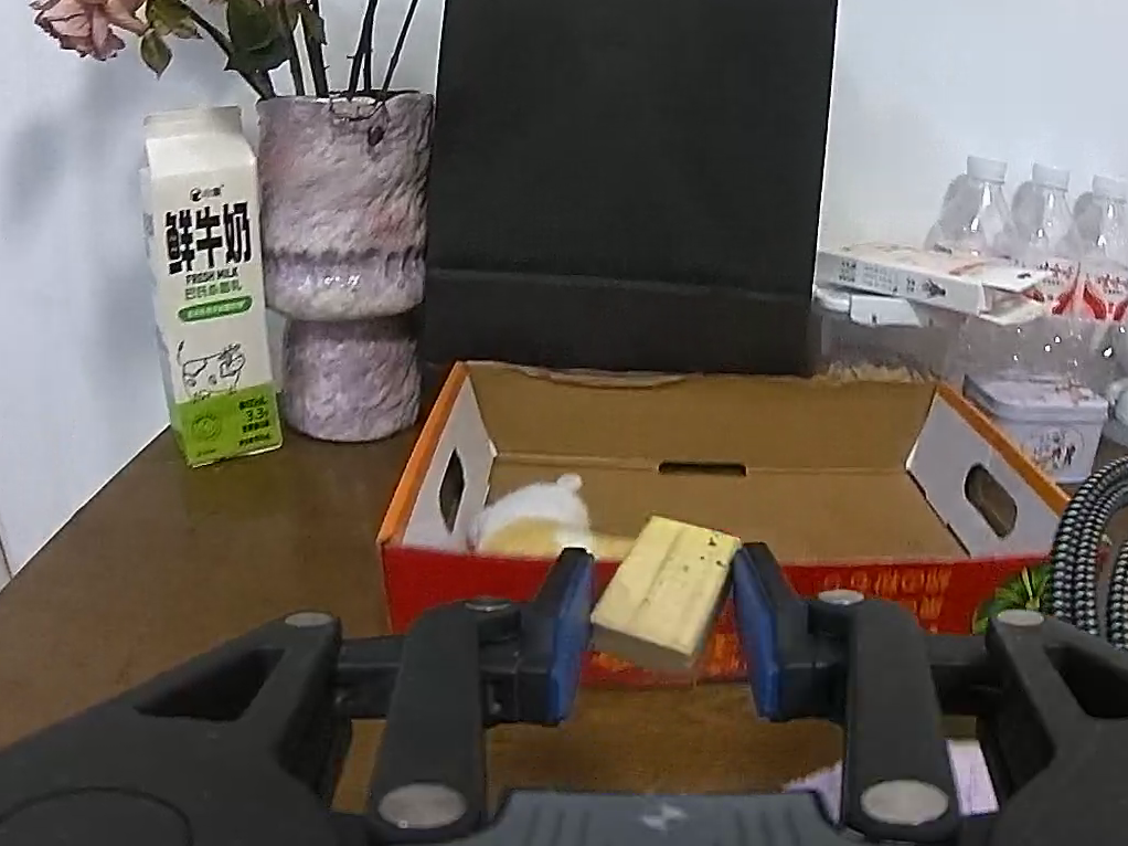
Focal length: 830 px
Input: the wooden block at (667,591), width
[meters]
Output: 0.020 m
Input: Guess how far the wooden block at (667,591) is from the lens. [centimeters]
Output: 14.7 cm
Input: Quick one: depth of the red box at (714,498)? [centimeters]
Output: 52.1 cm
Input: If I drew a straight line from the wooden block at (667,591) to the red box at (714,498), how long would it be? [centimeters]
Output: 37.8 cm
